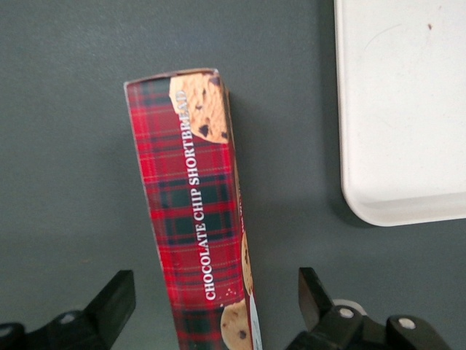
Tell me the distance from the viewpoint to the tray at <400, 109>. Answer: Around 20.2 cm.
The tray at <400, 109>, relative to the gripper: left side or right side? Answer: Right.
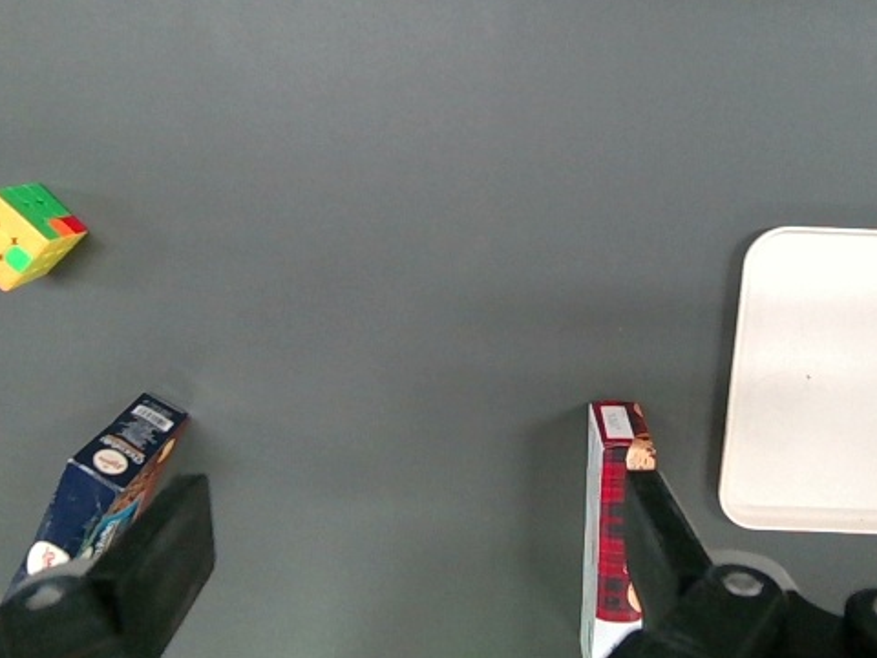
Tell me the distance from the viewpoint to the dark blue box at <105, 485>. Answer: Around 50.0 cm.
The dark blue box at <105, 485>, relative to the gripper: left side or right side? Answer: Left.
